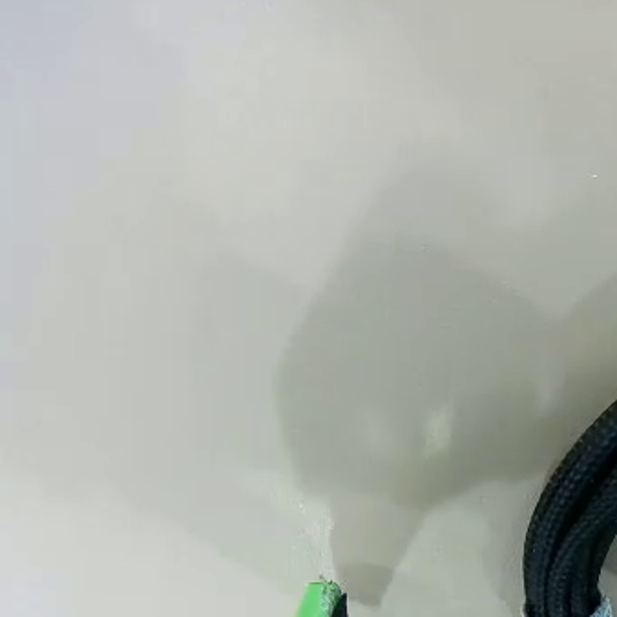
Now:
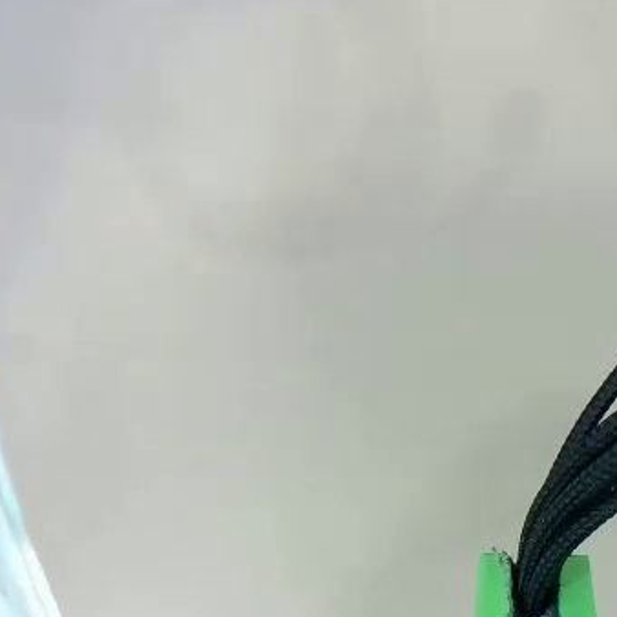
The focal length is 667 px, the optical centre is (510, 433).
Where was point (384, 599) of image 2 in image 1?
[196, 363]
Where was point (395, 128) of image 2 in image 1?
out of view
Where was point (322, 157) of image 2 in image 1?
out of view
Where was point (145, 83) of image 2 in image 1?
out of view
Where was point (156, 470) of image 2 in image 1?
out of view
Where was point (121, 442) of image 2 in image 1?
out of view
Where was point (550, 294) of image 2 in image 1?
out of view
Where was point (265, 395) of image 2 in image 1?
out of view
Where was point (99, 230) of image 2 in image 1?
out of view
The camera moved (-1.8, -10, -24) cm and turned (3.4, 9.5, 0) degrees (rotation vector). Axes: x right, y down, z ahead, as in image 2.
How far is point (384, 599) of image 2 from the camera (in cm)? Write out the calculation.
Same point in image 1: (196, 363)
Lens distortion: too large to triangulate
Estimated depth ≈ 35.9 cm
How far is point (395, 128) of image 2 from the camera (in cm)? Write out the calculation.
Same point in image 1: out of view, so can't triangulate
Estimated depth ≈ 26.8 cm
